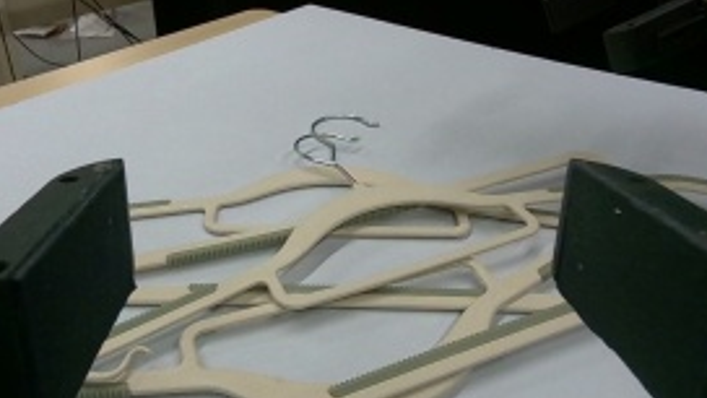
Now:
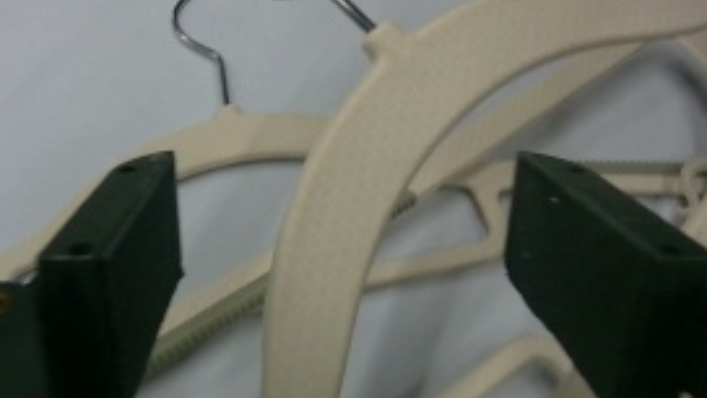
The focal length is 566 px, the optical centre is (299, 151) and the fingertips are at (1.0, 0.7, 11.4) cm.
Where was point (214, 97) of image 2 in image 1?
[328, 160]
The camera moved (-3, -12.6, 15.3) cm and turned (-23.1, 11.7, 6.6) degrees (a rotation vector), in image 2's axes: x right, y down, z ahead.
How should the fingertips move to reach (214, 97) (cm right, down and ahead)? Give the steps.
Match in image 1: (328, 160)
Lens distortion: small
With the camera's turn undone = (328, 160) rotated by (23.1, -11.7, -6.6) degrees = (195, -78)
Disparity in y = -78 - 97 = -175 px
Pixels from centre = -78 - 151 = -229 px
Depth = (focal length * move down - pixels from centre * move ahead) / disparity = (566 * (-12.6) - (-229) * 15.3) / (-175) = (-7131.6 - (-3503.7)) / (-175) = -3627.9 / (-175) = 20.7 cm
Right of the camera = (x - centre x) * depth / focal length = (214 - 299) * 20.7 / 566 = -3.1 cm
Down from the camera = (y - centre y) * depth / focal length = (97 - 151) * 20.7 / 566 = -2.0 cm
Offset = (right, down, depth) - fingertips = (-3.1, -2.0, 20.7) - (1.0, 0.7, 11.4) = (-4.1, -2.7, 9.3) cm
Between the fingers? no
